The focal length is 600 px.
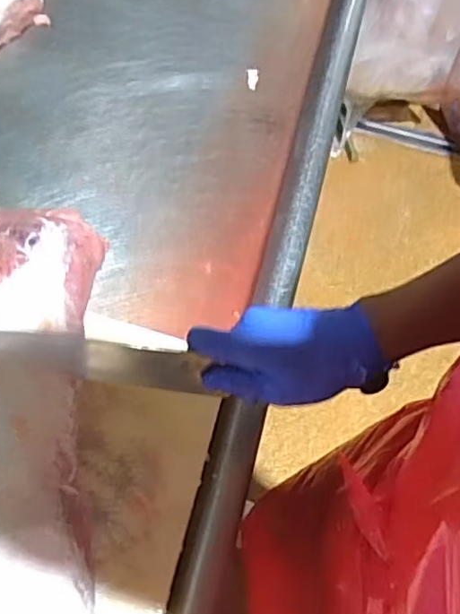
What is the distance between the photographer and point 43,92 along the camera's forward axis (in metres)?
0.747

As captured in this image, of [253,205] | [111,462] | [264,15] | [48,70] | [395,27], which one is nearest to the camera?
[111,462]

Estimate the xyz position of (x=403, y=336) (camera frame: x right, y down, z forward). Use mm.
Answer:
(120, 22, 450)

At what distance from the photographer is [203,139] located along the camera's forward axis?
0.743 metres

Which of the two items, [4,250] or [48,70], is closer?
[4,250]

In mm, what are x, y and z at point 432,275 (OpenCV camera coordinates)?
(140, -21, 456)

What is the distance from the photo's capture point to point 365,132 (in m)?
1.913

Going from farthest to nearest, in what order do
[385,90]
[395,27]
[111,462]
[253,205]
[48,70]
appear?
[385,90] → [395,27] → [48,70] → [253,205] → [111,462]

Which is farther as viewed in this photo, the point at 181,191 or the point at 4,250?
the point at 181,191

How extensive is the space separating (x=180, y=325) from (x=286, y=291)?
4.44 inches

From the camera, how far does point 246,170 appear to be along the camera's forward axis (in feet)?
2.372

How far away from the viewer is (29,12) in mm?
786

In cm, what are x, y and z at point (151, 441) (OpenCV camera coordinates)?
(-7.4, 12.5, 54.5)

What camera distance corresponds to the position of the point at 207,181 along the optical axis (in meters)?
0.714

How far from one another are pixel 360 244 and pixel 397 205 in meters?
0.181

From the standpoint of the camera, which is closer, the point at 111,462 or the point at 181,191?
the point at 111,462

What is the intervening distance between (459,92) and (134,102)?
136.1 centimetres

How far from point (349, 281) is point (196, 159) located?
40.76 inches

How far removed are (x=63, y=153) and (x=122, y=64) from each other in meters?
0.164

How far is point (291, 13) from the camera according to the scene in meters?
0.859

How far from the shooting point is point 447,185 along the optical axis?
1.901 meters

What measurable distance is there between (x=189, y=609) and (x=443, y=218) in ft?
5.158

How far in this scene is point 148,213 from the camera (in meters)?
0.683
